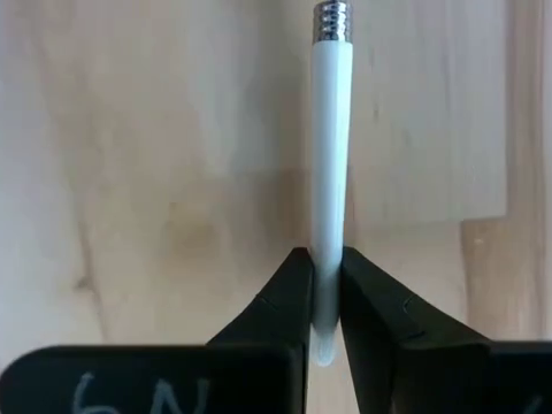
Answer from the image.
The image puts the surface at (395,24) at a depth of 9.9 cm.
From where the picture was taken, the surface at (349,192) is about 11.0 cm away.
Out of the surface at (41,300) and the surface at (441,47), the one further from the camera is the surface at (41,300).
